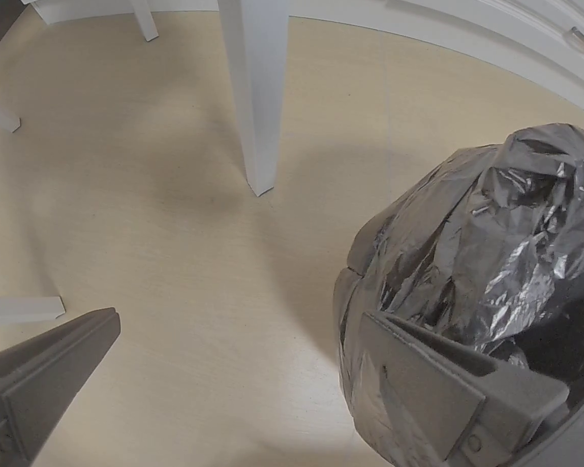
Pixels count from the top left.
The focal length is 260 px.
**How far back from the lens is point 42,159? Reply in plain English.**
Its depth is about 11.7in.

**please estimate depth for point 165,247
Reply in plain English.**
The depth is 12.1in.

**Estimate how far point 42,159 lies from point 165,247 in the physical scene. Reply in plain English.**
That's roughly 11.1in.

